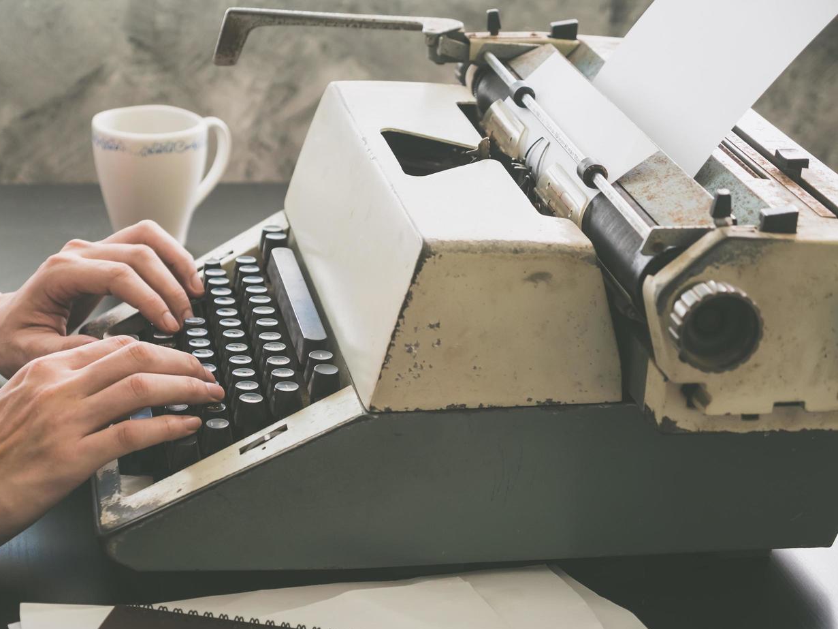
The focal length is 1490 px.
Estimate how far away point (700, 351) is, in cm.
74.5
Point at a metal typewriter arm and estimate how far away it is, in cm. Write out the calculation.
Position in the image: (333, 19)
Edges: (220, 27), (465, 35)
Span in pixels = √((465 − 220)² + (35 − 27)²) = 245 px
Actual span ≈ 17.4 cm
Depth = focal length × actual span / span in pixels = 1490 × 17.4 / 245 = 105.8 cm
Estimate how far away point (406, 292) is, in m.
0.799
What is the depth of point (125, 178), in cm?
118.4
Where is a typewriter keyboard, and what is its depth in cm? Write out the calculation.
Position in the image: (245, 354)
Edges: (160, 478), (295, 255)
Span in pixels = √((295 − 160)² + (478 − 255)²) = 261 px
Actual span ≈ 15.9 cm
Depth = focal length × actual span / span in pixels = 1490 × 15.9 / 261 = 90.8 cm
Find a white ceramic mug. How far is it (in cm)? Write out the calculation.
Position in the image: (156, 163)
Edges: (94, 165), (229, 159)
Span in pixels = √((229 − 94)² + (165 − 159)²) = 135 px
Actual span ≈ 10.8 cm
Depth = focal length × actual span / span in pixels = 1490 × 10.8 / 135 = 119.2 cm
